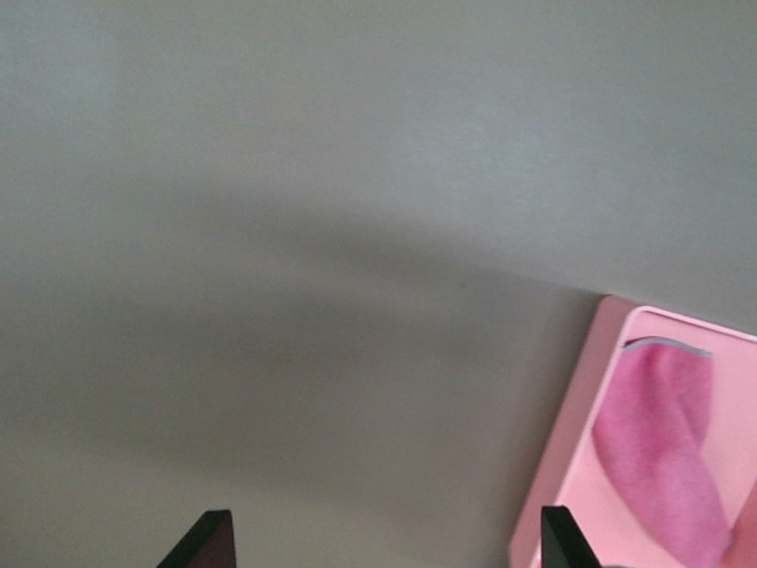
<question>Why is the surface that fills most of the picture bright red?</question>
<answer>It isn't red; the surface is a plain grey.</answer>
<question>What is the fingertip distance to the cloth located at (664,452)?</question>
<answer>424 millimetres, roughly.</answer>
<question>how far is the bin located at (564,487) in front of gripper along the direction its pointing</question>
<answer>Roughly 270 millimetres ahead of the tips.</answer>
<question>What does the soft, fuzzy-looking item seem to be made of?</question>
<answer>Fabric, perhaps fleece or terry</answer>
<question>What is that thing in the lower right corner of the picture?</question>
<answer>A pink open container</answer>
<question>Whether the bin located at (564,487) is to the gripper's right. Reply YES or NO.</question>
<answer>YES</answer>
